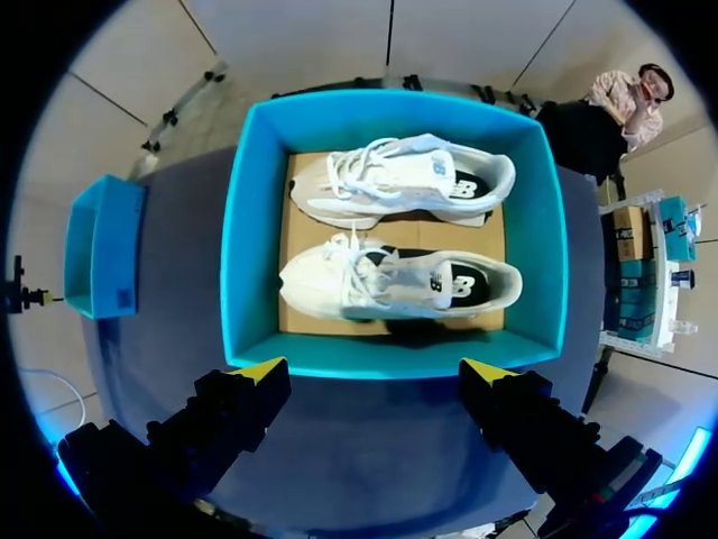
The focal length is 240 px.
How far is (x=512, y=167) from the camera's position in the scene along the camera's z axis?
0.216m

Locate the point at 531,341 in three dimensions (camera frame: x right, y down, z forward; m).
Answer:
(0.206, 0.087, 0.254)

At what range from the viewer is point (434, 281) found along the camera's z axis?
0.232m

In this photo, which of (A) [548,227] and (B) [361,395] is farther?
(B) [361,395]

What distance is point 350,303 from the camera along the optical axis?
0.242 m

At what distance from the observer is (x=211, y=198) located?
33.9cm

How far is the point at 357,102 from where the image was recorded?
0.218 m

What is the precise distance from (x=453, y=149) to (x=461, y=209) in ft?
0.262

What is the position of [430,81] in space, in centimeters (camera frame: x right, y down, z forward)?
(36.4, -127.8, 112.7)

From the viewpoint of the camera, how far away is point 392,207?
273 millimetres

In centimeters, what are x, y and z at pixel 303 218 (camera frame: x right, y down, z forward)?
(-10.6, -8.6, 33.3)

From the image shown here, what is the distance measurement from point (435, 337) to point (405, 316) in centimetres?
10.2

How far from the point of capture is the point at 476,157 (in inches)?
10.08

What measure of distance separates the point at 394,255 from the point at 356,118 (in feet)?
0.596

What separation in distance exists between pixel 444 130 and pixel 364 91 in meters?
0.125

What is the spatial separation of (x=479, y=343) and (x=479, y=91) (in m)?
1.718

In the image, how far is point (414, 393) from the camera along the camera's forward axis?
1.114ft

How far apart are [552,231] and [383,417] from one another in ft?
1.204

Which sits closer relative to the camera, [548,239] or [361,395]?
[548,239]

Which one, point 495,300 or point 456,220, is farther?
point 456,220

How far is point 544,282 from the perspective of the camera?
0.242 metres
